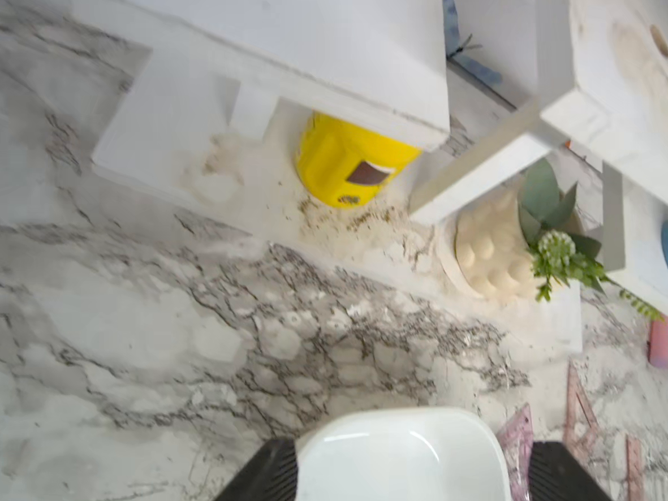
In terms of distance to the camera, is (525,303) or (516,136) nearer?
(516,136)

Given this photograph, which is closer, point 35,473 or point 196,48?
point 196,48

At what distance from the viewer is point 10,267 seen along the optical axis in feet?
0.824

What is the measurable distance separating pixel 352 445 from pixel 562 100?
25.1 cm

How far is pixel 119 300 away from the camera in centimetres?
26.4

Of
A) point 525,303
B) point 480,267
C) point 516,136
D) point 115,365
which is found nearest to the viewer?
point 516,136

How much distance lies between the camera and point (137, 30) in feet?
0.477

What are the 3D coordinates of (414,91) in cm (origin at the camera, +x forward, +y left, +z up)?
(18.0, -4.0, 7.3)

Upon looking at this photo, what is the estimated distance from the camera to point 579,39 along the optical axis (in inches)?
4.78

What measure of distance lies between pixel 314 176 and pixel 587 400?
0.379 meters

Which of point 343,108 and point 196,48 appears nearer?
point 196,48

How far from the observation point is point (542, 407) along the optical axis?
36.2 cm

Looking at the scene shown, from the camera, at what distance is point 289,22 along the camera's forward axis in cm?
16.2

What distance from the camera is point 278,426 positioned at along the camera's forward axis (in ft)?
0.901

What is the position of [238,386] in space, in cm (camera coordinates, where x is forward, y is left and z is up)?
(27.3, 5.9, -8.4)

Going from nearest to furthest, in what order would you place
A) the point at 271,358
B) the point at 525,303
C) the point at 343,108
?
the point at 343,108, the point at 271,358, the point at 525,303

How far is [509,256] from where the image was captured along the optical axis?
0.953 ft

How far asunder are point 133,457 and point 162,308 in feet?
0.260

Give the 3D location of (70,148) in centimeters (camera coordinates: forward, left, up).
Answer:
(27.6, 15.9, 6.0)

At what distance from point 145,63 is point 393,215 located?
21.4 cm

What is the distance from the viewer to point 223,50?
14.9cm

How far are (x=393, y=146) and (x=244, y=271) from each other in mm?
140

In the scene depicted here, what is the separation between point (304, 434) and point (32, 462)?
0.461 ft
